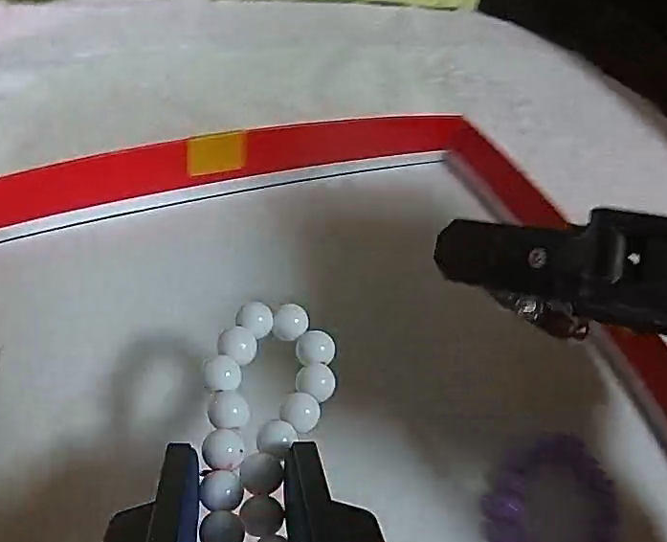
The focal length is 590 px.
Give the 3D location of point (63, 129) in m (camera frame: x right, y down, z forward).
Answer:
(-0.137, -0.076, 0.275)

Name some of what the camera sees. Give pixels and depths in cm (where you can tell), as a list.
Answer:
- tray (80, 185): 21.1 cm
- white bracelet (261, 437)

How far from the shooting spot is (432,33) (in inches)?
19.50

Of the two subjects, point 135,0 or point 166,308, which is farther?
point 135,0

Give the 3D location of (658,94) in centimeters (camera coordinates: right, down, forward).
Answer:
(49.8, -26.6, 75.8)

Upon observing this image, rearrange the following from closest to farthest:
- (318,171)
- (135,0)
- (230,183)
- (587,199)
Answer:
(230,183)
(318,171)
(587,199)
(135,0)

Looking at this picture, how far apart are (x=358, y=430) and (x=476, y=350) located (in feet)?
0.21

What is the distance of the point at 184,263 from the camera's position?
0.21 metres

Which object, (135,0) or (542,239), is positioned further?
(135,0)

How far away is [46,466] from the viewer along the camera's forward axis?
15.0cm

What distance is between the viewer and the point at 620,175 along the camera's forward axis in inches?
15.58

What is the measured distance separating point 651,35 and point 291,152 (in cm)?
74.8

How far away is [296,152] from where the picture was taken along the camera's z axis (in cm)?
26.0

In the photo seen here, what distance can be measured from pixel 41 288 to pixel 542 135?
1.133ft

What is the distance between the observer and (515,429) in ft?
0.66

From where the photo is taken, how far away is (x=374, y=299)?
226mm

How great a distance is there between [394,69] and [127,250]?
271 millimetres

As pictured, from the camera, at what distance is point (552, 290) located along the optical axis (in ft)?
0.48
